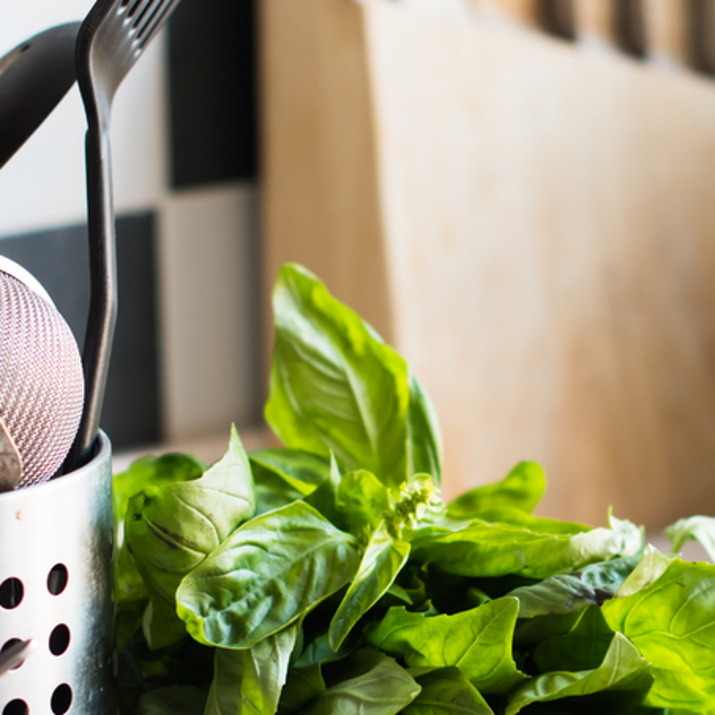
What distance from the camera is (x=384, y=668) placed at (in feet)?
1.98

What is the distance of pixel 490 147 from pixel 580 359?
131mm

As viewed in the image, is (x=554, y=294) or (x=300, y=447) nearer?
(x=300, y=447)

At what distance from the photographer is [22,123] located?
0.64m

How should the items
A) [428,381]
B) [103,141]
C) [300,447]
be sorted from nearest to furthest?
[103,141] → [300,447] → [428,381]

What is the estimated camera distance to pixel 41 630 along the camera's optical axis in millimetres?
579

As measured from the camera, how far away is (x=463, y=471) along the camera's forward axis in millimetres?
1100

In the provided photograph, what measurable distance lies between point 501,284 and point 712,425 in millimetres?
176

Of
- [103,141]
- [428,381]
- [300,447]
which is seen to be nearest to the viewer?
[103,141]

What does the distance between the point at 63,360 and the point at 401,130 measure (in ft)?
1.68

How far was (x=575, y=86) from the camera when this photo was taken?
3.79ft

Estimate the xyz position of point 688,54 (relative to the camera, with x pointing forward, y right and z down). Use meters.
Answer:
(1.23, 0.20, -0.18)

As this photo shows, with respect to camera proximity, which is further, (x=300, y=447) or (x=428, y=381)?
(x=428, y=381)

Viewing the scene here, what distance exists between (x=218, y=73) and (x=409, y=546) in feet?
1.85

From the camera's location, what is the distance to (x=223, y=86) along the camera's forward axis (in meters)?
1.15

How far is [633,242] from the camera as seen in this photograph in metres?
1.18

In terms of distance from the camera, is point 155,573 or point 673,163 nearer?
point 155,573

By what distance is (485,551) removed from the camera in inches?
25.5

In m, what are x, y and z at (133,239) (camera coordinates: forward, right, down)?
(1.13, -0.12, -0.06)

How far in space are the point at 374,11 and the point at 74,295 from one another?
22 cm

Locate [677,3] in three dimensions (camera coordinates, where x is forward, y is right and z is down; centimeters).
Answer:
(122, 19, -20)

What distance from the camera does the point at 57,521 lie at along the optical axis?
579 millimetres

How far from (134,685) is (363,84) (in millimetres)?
484
